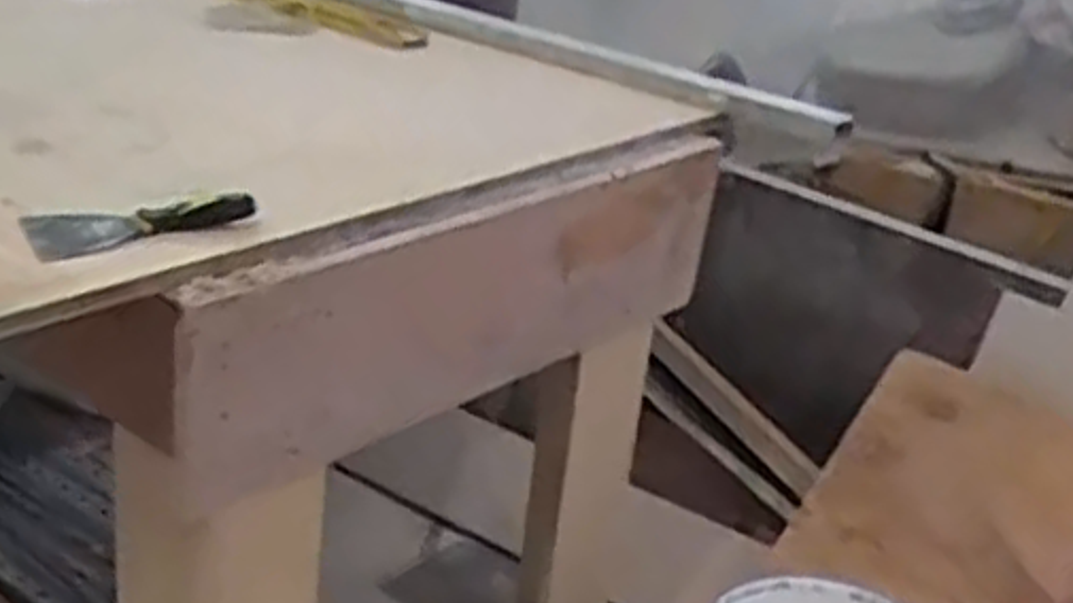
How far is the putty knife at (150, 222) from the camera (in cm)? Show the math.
Edge pixels: (26, 240), (256, 213)
True span parallel to the image plane ~ 20.1 cm
Span in the image = sqrt((256 - 26)**2 + (240 - 213)**2) = 232 px
Focal length ~ 1280 px
Distance = focal length * true span / span in the image = 1280 * 20.1 / 232 = 110.9 cm
